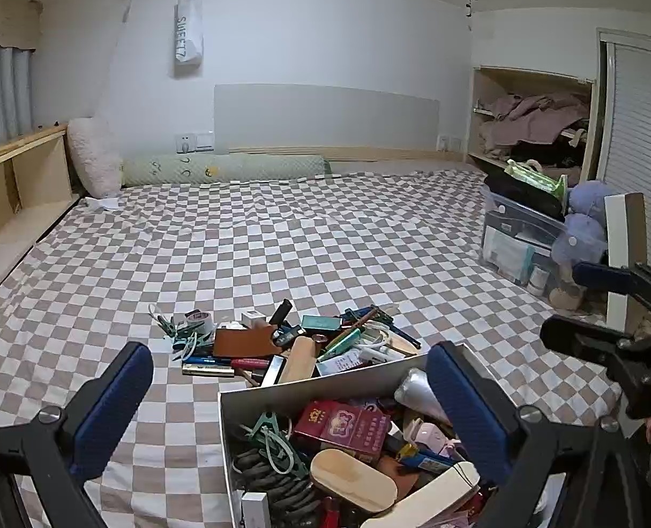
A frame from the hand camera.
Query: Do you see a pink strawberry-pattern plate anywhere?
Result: no
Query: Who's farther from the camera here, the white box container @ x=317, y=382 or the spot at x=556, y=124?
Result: My answer is the spot at x=556, y=124.
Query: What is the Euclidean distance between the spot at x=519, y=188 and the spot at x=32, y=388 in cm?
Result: About 102.7 cm.
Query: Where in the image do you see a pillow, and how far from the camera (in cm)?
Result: x=95, y=157, 90.7 cm
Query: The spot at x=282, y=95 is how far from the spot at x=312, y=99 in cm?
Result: I'd say 14.1 cm.
